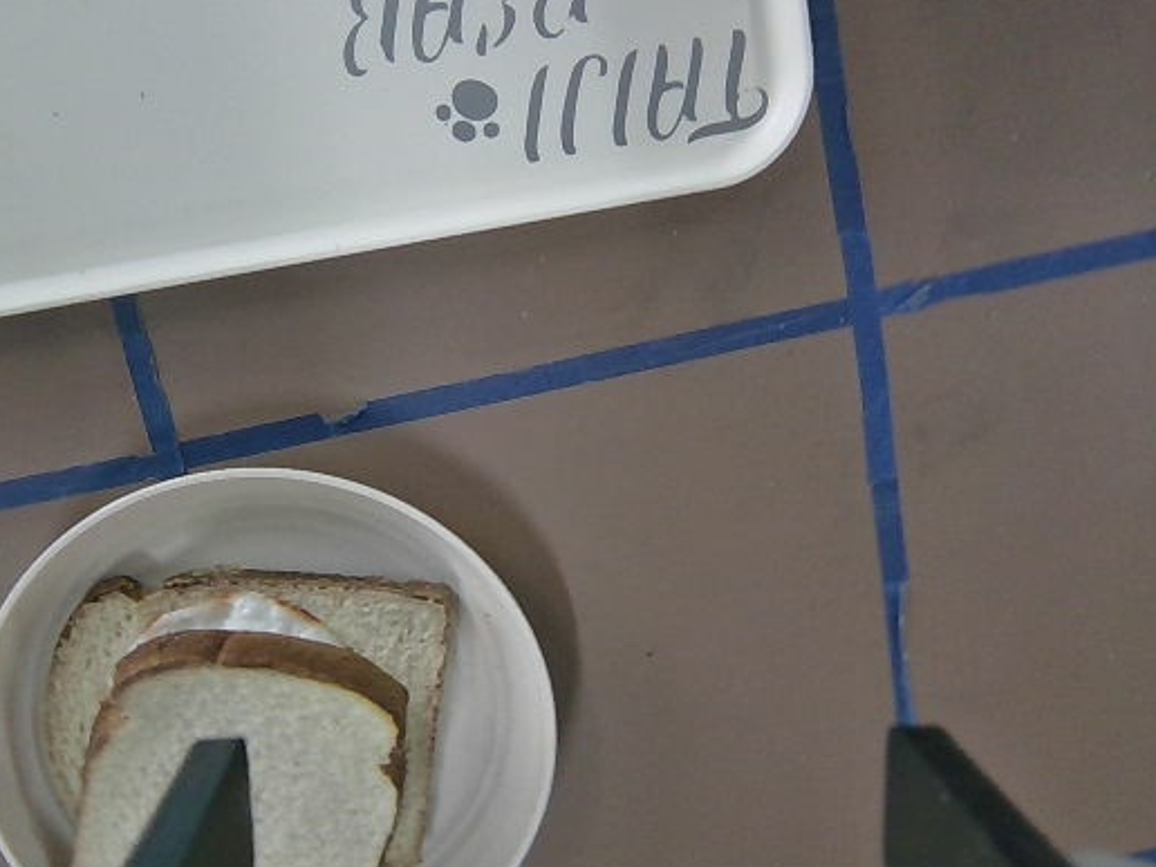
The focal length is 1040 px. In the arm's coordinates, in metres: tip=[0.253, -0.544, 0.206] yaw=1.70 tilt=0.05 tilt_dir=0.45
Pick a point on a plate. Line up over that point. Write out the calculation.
Plate: pixel (263, 518)
Going straight down, the gripper lands at: (511, 464)
Offset right in the image ≈ -0.086 m
Offset up in the image ≈ -0.015 m
Image right, in the arm's axes = (cos(yaw), sin(yaw)) = (cos(1.70), sin(1.70)) = (-0.129, 0.992)
Image up, in the arm's axes = (-sin(yaw), cos(yaw)) = (-0.992, -0.129)
Move = offset right * image right + offset up * image up = -0.086 * (-0.129, 0.992) + (-0.015) * (-0.992, -0.129) = (0.026, -0.083) m
New position = tip + move = (0.253, -0.544) + (0.026, -0.083) = (0.279, -0.627) m
Length of the move = sqrt(0.026^2 + (-0.083)^2) = 0.087 m
Already lined up (within 0.02 m)? 0.087 >= 0.02, so no
